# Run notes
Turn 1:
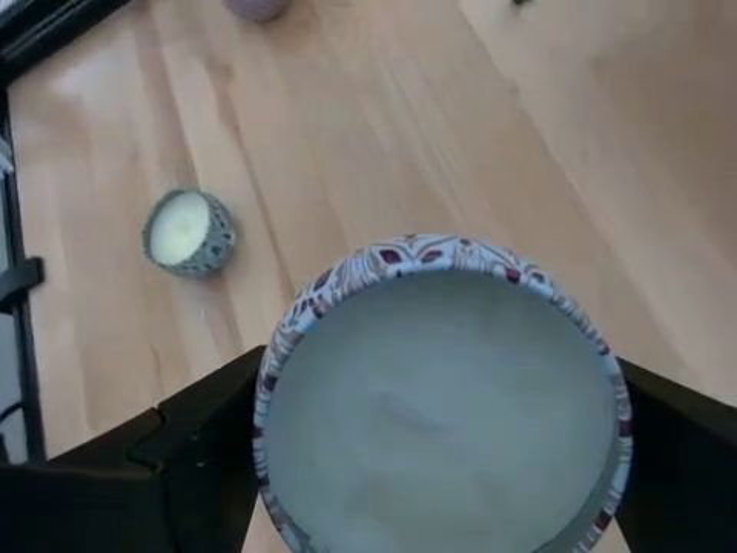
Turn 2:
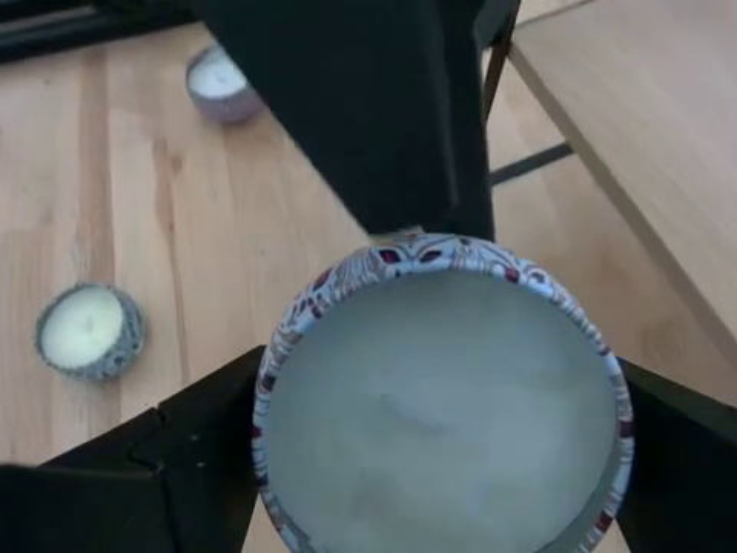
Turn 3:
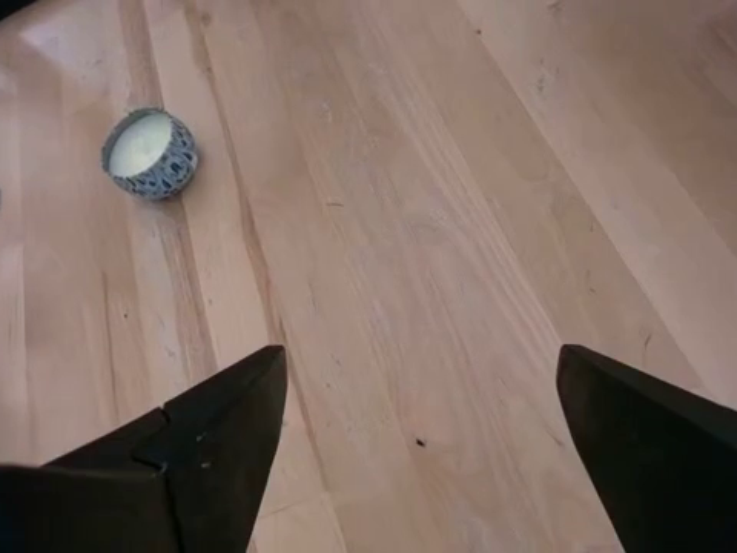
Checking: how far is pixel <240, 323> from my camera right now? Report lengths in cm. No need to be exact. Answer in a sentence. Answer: The distance between the lens and pixel <240, 323> is 31 centimetres.
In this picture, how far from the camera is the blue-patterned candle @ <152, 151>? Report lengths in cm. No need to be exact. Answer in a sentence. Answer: The camera sees the blue-patterned candle @ <152, 151> at a depth of 34 centimetres.
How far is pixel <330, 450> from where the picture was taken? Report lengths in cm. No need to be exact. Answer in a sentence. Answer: Pixel <330, 450> is at a depth of 27 centimetres.
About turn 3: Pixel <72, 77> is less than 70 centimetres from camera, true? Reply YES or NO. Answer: YES
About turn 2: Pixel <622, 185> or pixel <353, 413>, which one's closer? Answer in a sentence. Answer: Of pixel <353, 413> and pixel <622, 185>, the one in front from the camera's view is pixel <353, 413>.
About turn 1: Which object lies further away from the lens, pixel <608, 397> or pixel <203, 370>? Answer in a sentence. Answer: From the camera's viewpoint, the farther of pixel <608, 397> and pixel <203, 370> is pixel <203, 370>.
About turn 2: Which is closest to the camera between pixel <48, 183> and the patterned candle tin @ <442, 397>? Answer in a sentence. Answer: Between pixel <48, 183> and the patterned candle tin @ <442, 397>, the one more in the foreground is the patterned candle tin @ <442, 397>.
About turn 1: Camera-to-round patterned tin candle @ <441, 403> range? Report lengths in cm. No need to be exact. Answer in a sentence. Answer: The distance between the lens and the round patterned tin candle @ <441, 403> is 8 centimetres.
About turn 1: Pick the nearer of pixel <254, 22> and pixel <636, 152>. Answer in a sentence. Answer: In the comparison between pixel <254, 22> and pixel <636, 152>, the closer to the camera is pixel <636, 152>.
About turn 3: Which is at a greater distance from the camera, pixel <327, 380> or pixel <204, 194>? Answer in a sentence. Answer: When pixel <327, 380> and pixel <204, 194> are compared by camera distance, the farther is pixel <204, 194>.
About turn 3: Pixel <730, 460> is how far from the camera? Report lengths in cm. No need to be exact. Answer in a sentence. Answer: The camera depth at pixel <730, 460> is 6 centimetres.
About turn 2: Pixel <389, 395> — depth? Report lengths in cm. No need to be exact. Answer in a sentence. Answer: The distance between the lens and pixel <389, 395> is 8 centimetres.
